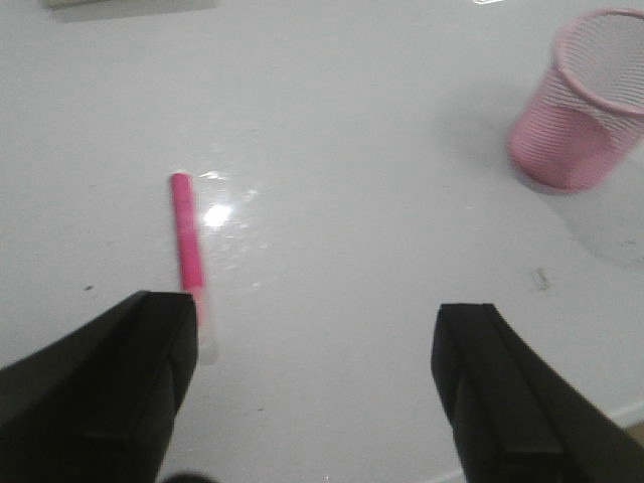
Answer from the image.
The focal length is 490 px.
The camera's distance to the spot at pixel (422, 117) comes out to 16 in.
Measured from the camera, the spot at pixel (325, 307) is 13 in away.
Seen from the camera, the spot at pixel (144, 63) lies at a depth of 18 in.
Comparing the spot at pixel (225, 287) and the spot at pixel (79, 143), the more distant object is the spot at pixel (79, 143).
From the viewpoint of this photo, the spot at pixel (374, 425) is 12 in away.
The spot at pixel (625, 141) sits 12 in from the camera.
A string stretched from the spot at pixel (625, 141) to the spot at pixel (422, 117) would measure 6 in.
